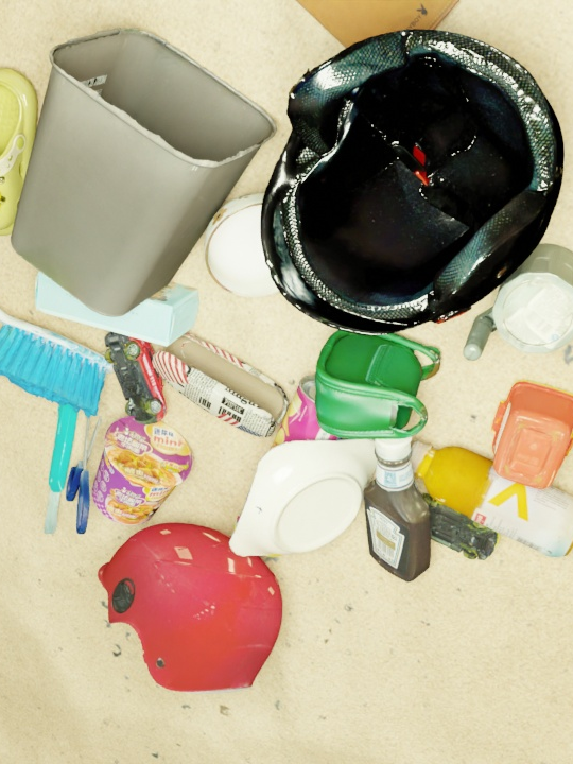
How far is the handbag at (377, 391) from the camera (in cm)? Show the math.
Opposite edges: (316, 368), (438, 368)
True span across the line of sight ≈ 12.6 cm
Apparent span = 438 − 316 = 122 px
Focal length ≈ 970 px
Depth = focal length × true span ÷ apparent span = 970 × 12.6 ÷ 122 = 100.2 cm
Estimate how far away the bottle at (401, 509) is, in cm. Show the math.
Opposite edges: (390, 438), (405, 581)
True span across the line of sight ≈ 15.4 cm
Apparent span = √((405 − 390)² + (581 − 438)²) = 144 px
Depth = focal length × true span ÷ apparent span = 970 × 15.4 ÷ 144 = 103.7 cm
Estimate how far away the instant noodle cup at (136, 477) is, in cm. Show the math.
Opposite edges: (155, 423), (129, 525)
True span across the line of sight ≈ 12.7 cm
Apparent span = √((155 − 129)² + (525 − 423)²) = 105 px
Depth = focal length × true span ÷ apparent span = 970 × 12.7 ÷ 105 = 117.3 cm
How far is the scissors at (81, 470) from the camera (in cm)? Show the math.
Opposite edges: (90, 416), (77, 532)
True span across the line of sight ≈ 14.5 cm
Apparent span = √((90 − 77)² + (532 − 416)²) = 117 px
Depth = focal length × true span ÷ apparent span = 970 × 14.5 ÷ 117 = 120.2 cm
